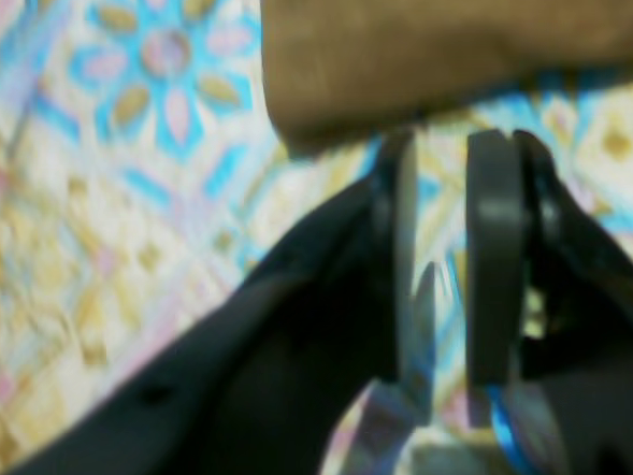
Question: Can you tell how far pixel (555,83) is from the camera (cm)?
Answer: It's roughly 18.0 centimetres from the lens.

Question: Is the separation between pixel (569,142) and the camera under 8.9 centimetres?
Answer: no

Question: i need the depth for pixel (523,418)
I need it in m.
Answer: Approximately 0.168 metres.

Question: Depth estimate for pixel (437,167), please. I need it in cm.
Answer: 18.6 centimetres or so.

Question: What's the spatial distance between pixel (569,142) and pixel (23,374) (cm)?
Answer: About 18.8 centimetres apart.

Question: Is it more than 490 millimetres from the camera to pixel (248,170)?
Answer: no

